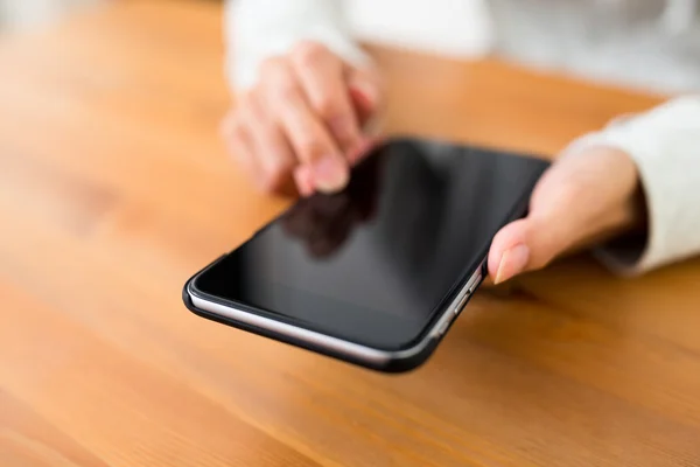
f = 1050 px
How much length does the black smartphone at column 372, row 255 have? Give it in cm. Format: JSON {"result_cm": 14.2}
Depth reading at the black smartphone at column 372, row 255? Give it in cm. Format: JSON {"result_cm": 40.9}
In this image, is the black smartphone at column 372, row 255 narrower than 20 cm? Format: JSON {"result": true}
